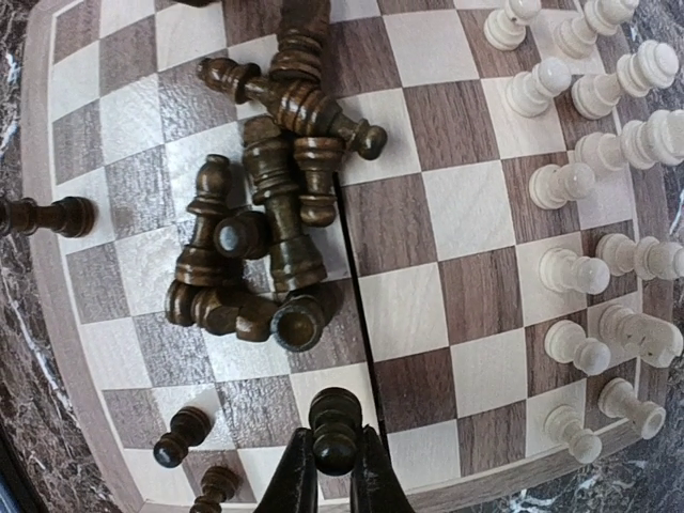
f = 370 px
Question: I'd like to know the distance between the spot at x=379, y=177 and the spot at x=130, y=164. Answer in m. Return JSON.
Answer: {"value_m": 0.094}

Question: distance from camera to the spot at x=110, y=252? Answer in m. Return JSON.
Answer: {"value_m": 0.127}

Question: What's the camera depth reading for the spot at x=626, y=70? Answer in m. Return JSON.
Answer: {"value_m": 0.080}

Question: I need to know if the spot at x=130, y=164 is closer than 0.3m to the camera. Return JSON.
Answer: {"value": true}

